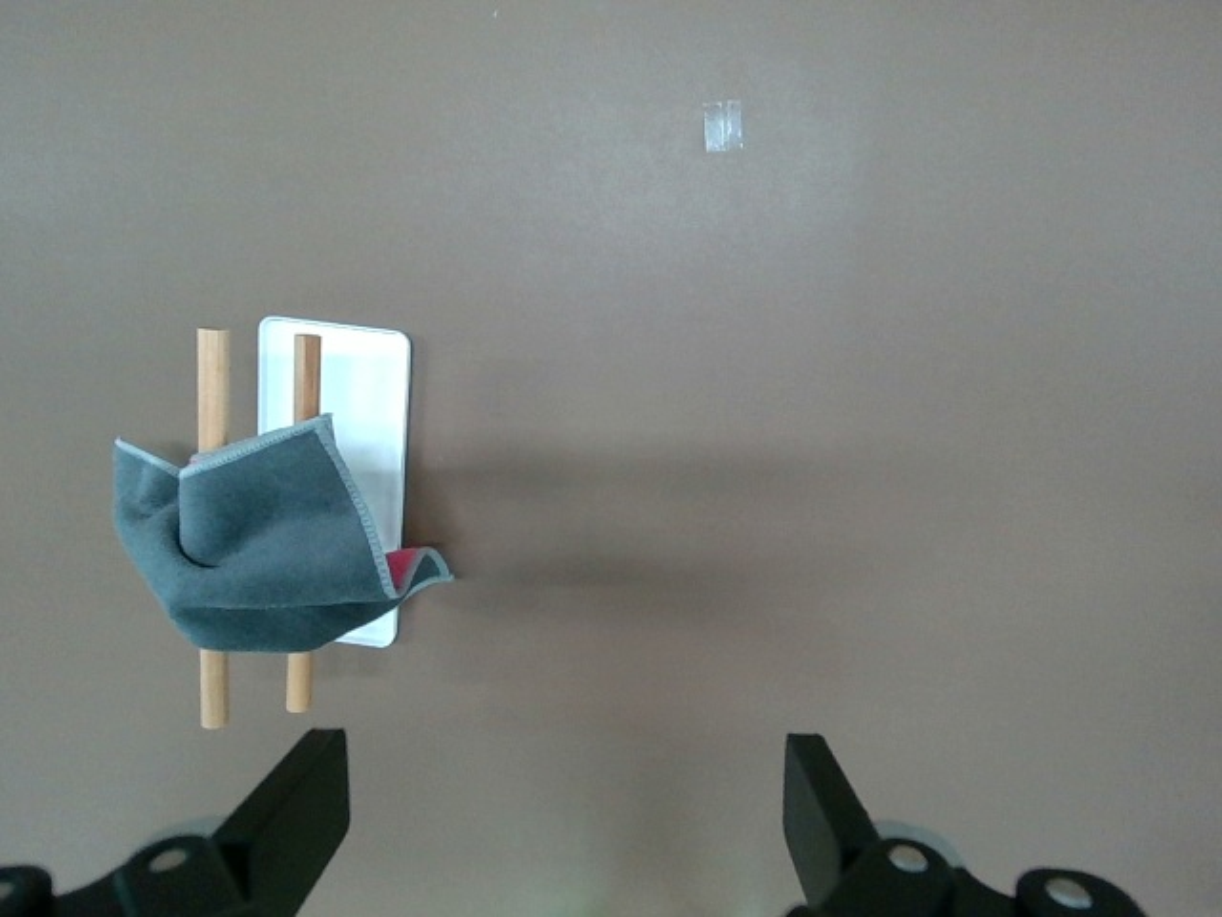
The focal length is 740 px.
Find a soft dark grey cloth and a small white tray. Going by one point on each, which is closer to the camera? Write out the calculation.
Soft dark grey cloth: at (252, 539), depth ≈ 41.9 cm
Small white tray: at (367, 362), depth ≈ 52.5 cm
Depths: 41.9 < 52.5
Answer: soft dark grey cloth
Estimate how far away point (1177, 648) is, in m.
0.56
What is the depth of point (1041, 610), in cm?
55.4
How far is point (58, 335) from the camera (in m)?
0.53
